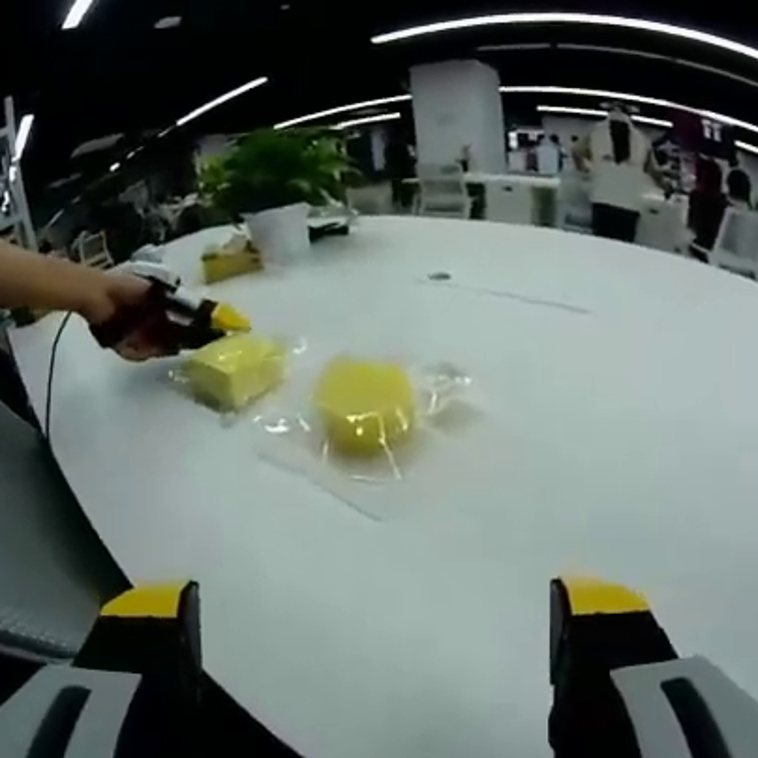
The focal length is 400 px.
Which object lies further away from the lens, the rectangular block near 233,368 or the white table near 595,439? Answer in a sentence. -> The rectangular block lies farther out.
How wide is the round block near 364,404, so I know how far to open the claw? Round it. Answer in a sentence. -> I'd estimate 8 centimetres.
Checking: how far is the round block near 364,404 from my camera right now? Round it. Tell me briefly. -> Somewhere near 29 centimetres.
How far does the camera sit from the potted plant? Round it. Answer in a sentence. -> I'd estimate 72 centimetres.
